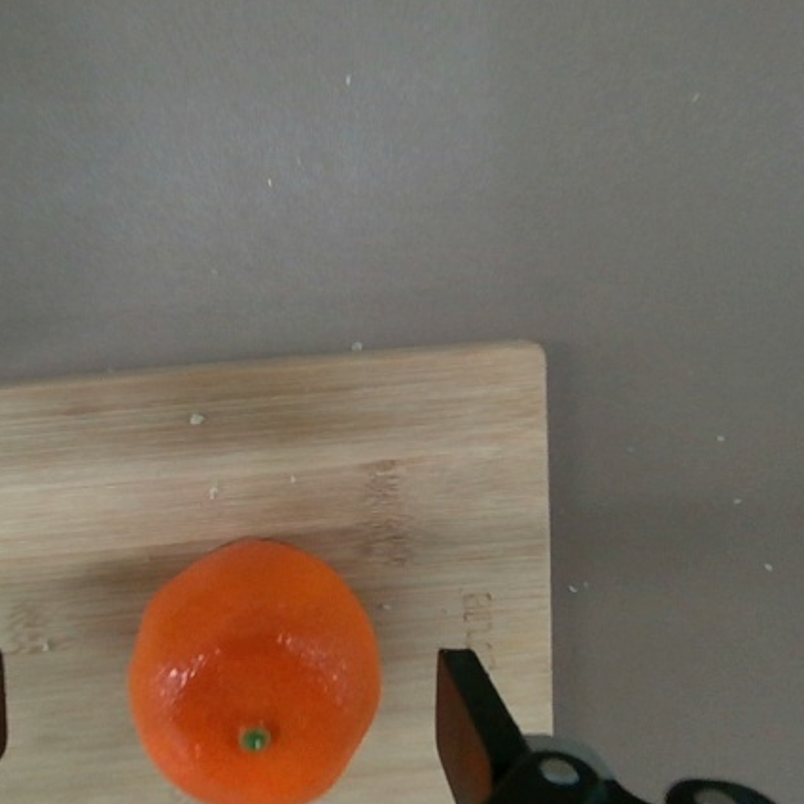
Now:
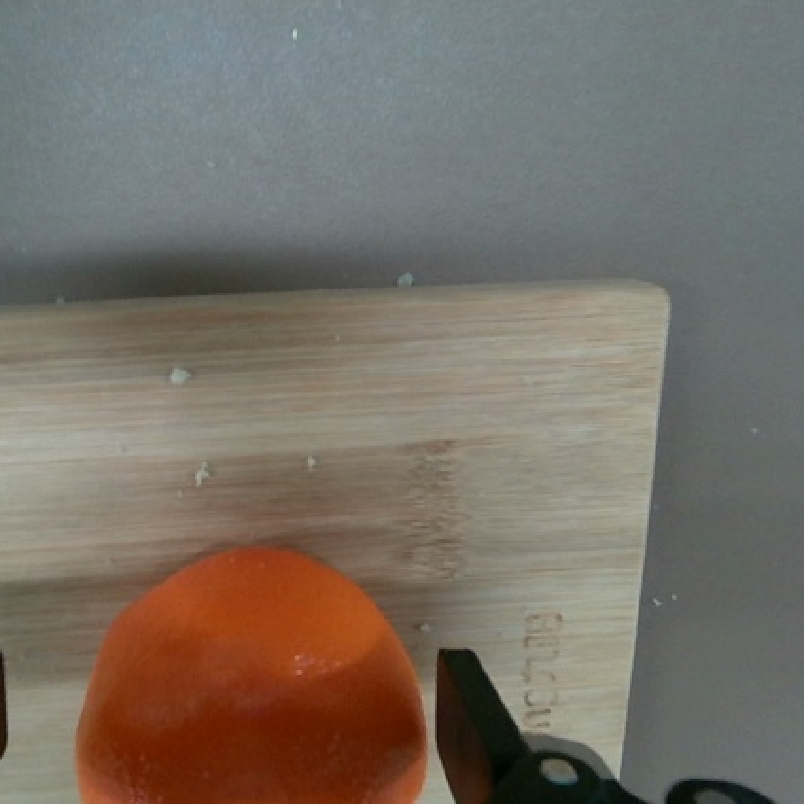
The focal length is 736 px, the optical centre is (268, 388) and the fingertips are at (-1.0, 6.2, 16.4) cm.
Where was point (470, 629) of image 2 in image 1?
[420, 606]
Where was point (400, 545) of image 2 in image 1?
[362, 541]
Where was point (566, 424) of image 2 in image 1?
[478, 446]
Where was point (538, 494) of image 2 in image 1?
[462, 499]
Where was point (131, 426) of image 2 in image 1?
[162, 457]
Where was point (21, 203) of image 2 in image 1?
[82, 303]
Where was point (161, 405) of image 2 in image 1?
[184, 441]
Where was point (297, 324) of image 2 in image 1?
[278, 379]
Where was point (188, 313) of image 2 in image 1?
[201, 374]
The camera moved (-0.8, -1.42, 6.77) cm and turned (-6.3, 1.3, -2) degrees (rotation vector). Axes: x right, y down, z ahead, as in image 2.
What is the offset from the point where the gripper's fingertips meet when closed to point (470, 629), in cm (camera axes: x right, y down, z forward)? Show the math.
In image 1: (420, 606)
Lens distortion: small
Without the rotation = (420, 606) rotated by (6.3, -1.3, 2) degrees = (393, 524)
Shift in y = 524 − 629 = -105 px
Pixels from centre = 524 − 388 = 136 px
Depth = (focal length × move down − pixels from centre × move ahead) ÷ shift = (736 × (-1.42) − 136 × 6.77) ÷ (-105) = (-1045.12 − 920.72) ÷ (-105) = -1965.84 ÷ (-105) = 18.7 cm
Right of the camera = (x − centre x) × depth ÷ focal length = (470 − 268) × 18.7 ÷ 736 = 5.1 cm
Down from the camera = (y − centre y) × depth ÷ focal length = (629 − 388) × 18.7 ÷ 736 = 6.1 cm
From the fingertips = (right, down, depth) − fingertips = (5.1, 6.1, 18.7) − (-1.0, 6.2, 16.4) = (6.1, -0.1, 2.3) cm
Would closing now pinch that exact spot? no
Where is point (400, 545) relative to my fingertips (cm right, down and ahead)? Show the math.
In image 1: (362, 541)
Lens distortion: small
Without the rotation = (362, 541) rotated by (6.3, -1.3, 2) degrees = (340, 461)
Shift in y = 461 − 545 = -84 px
Pixels from centre = 461 − 388 = 73 px
Depth = (focal length × move down − pixels from centre × move ahead) ÷ shift = (736 × (-1.42) − 73 × 6.77) ÷ (-84) = (-1045.12 − 494.21) ÷ (-84) = -1539.33 ÷ (-84) = 18.3 cm
Right of the camera = (x − centre x) × depth ÷ focal length = (400 − 268) × 18.3 ÷ 736 = 3.3 cm
Down from the camera = (y − centre y) × depth ÷ focal length = (545 − 388) × 18.3 ÷ 736 = 3.9 cm
From the fingertips = (right, down, depth) − fingertips = (3.3, 3.9, 18.3) − (-1.0, 6.2, 16.4) = (4.3, -2.3, 1.9) cm
Would closing now pinch that exact spot? no
